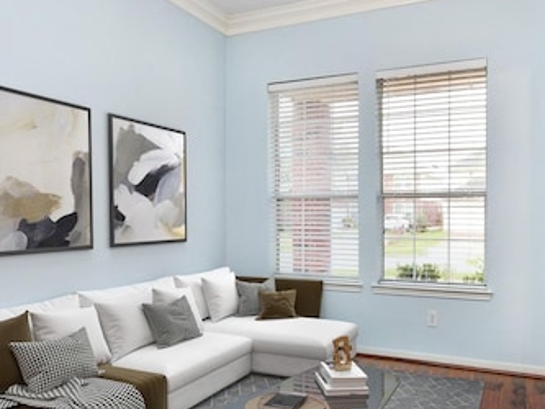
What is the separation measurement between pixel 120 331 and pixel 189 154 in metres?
1.90

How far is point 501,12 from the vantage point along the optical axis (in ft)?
12.9

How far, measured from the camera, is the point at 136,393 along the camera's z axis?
274cm

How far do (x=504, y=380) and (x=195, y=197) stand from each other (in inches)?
125

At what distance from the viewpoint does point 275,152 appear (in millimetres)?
5042

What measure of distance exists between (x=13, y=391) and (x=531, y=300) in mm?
3579

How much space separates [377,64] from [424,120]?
2.22 ft

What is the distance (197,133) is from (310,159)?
1.10 metres

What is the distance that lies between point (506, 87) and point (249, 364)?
306 centimetres

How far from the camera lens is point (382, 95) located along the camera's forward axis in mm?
4463

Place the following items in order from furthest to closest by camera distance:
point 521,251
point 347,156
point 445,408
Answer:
point 347,156 > point 521,251 > point 445,408

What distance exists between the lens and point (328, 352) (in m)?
3.61

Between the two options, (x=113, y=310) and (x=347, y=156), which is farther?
(x=347, y=156)

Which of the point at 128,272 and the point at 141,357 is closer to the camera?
the point at 141,357

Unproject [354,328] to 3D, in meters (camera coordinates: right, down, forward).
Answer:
(0.72, 1.07, 4.12)

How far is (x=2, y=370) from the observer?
2.62 metres

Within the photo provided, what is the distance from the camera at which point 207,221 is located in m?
4.95

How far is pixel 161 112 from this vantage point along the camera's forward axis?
14.4 ft

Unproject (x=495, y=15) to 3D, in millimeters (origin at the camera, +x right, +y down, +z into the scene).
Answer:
(1846, -1556, 3941)

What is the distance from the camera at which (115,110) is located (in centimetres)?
396

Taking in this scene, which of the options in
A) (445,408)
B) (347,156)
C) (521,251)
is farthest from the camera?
(347,156)

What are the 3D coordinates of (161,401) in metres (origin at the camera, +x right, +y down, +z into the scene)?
(-0.64, 1.17, 2.91)

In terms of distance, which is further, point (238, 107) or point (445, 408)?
point (238, 107)
